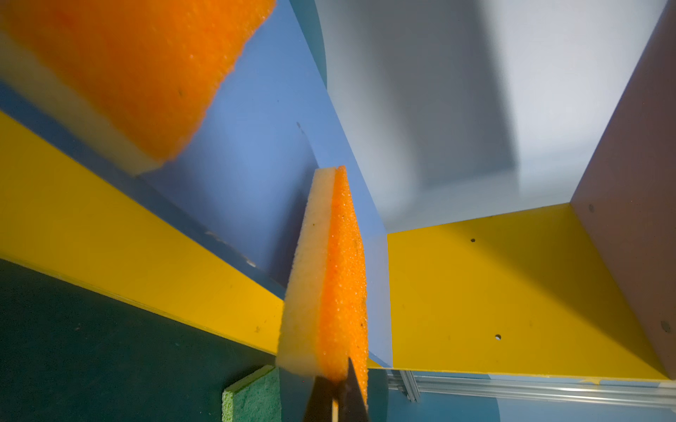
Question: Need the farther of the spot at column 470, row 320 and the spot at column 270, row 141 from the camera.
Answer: The spot at column 470, row 320

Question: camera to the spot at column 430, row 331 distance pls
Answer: 31.0 cm

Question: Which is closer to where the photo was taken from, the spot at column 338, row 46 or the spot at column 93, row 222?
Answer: The spot at column 93, row 222

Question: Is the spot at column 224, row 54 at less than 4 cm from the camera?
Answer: Nope

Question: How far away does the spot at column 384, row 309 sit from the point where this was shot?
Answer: 31.6 cm

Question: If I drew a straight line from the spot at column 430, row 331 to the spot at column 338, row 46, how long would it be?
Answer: 39.6 cm

